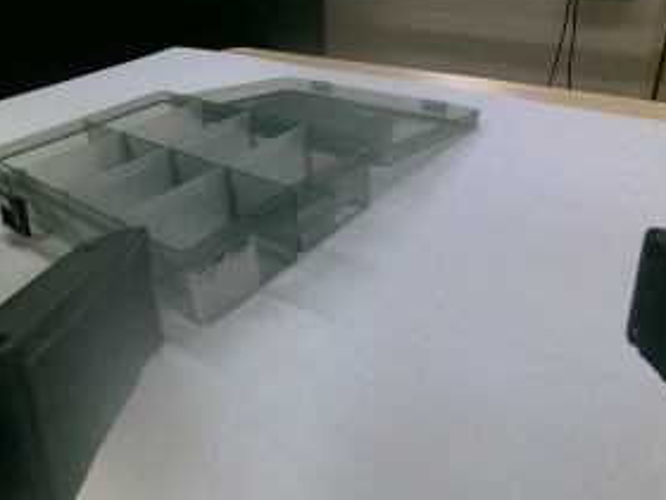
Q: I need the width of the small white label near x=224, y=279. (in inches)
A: 1.3 inches
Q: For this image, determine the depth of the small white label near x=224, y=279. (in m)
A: 0.220 metres
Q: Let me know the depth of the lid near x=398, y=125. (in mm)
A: 402 millimetres
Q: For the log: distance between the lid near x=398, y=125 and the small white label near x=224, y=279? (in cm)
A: 22.6 centimetres
